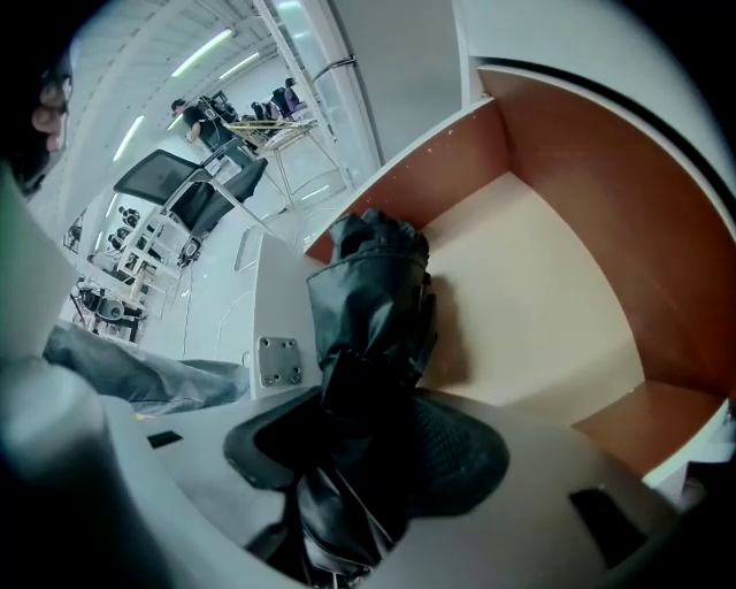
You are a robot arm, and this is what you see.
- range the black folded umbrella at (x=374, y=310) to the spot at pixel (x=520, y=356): 5.4 inches
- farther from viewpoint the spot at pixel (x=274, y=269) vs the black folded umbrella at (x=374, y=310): The spot at pixel (x=274, y=269)
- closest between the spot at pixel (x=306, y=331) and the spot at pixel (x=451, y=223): The spot at pixel (x=306, y=331)
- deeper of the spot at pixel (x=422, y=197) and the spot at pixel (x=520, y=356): The spot at pixel (x=422, y=197)
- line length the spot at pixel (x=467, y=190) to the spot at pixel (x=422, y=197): 2.3 inches
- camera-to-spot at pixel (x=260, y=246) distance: 6.5 inches
